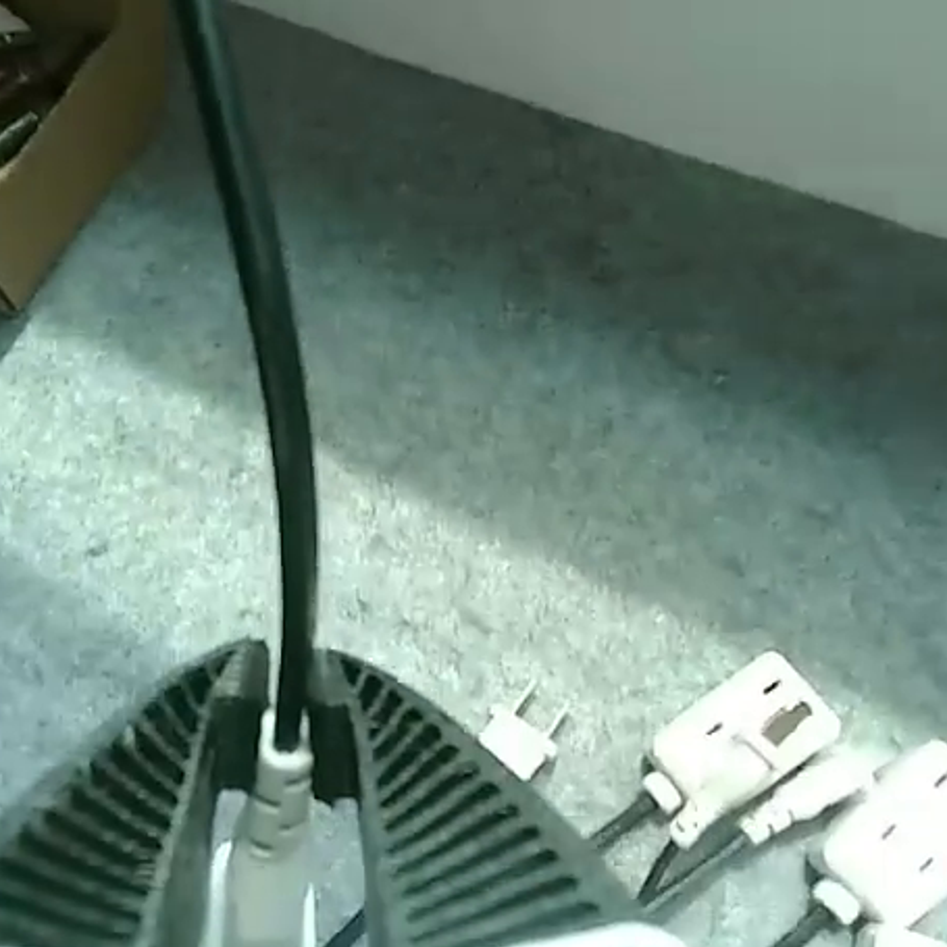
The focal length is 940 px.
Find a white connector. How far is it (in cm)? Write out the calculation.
Position in the image: (762, 723)
Edges: (656, 801), (810, 689)
Size in pixels = sqrt((810 - 656)**2 + (801 - 689)**2) = 190 px
True size ~ 5.5 cm
Depth = focal length * true size / size in pixels = 940 * 5.5 / 190 = 27.2 cm
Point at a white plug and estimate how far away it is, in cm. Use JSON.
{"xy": [920, 833], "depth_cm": 25.5}
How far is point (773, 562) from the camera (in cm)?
30.8
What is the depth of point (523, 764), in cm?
28.1
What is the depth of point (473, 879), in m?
0.088
